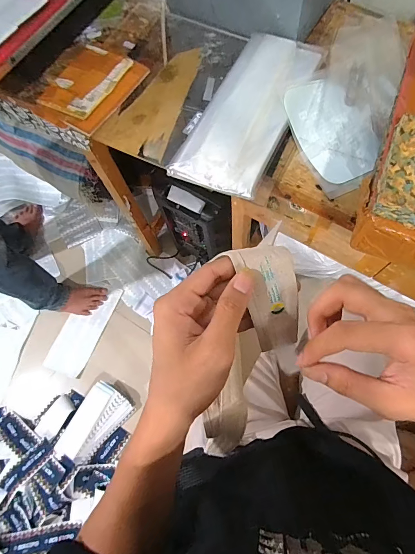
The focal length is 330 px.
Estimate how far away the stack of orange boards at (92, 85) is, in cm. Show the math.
Endpoints: (121, 54), (56, 124)
Physical span ≈ 17.7 cm
Span in the image = √((121 - 56)² + (124 - 54)²) = 96 px
Depth = focal length × physical span / span in the image = 330 × 17.7 / 96 = 60.8 cm
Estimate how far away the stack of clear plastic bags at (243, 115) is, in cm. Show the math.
Endpoints: (282, 38), (206, 188)
Physical span ≈ 30.3 cm
Span in the image = √((282 - 206)² + (188 - 38)²) = 168 px
Depth = focal length × physical span / span in the image = 330 × 30.3 / 168 = 59.5 cm
